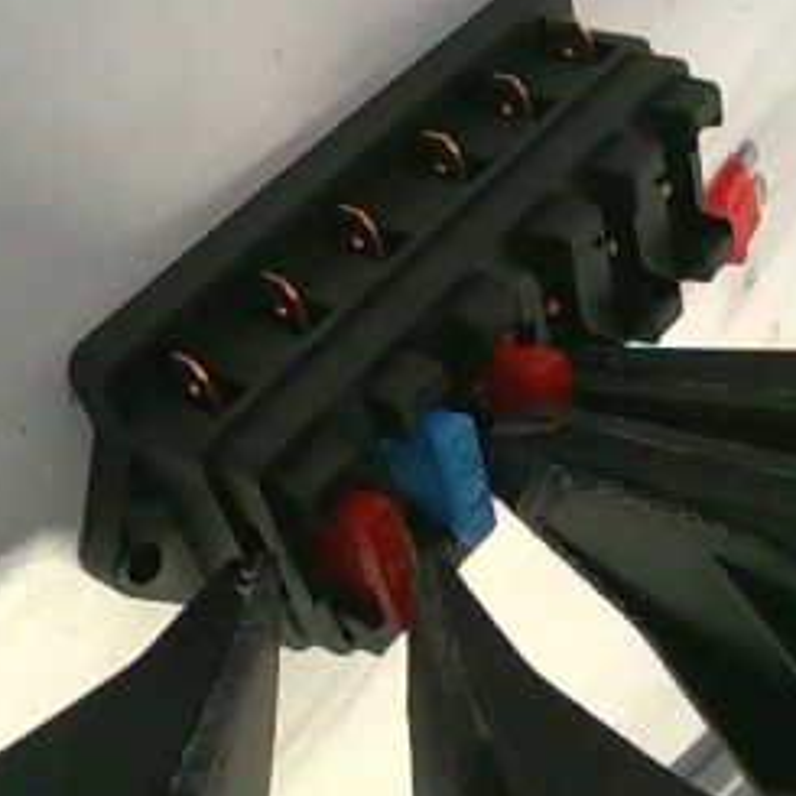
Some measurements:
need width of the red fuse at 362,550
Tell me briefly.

The true width of the red fuse at 362,550 is 0.4 inches.

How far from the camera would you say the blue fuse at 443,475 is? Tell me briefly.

The blue fuse at 443,475 is at a depth of 5.6 inches.

